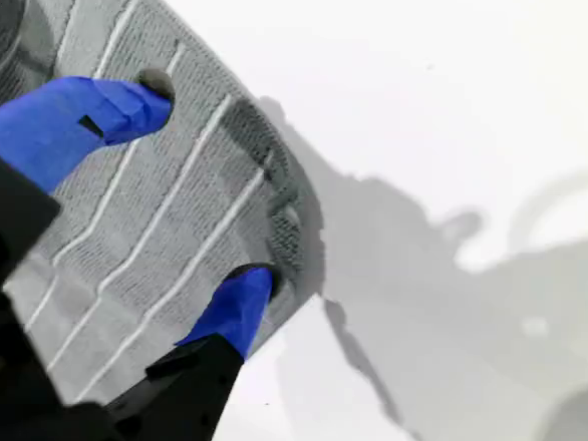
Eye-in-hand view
What distance is the spot at pixel (557, 361) from the camera at? Answer in cm.
Answer: about 14.3 cm
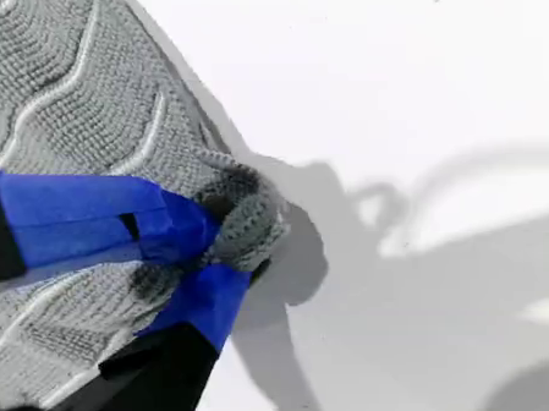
What distance is the spot at pixel (256, 316) from the camera at? Answer in cm.
Answer: about 17.1 cm
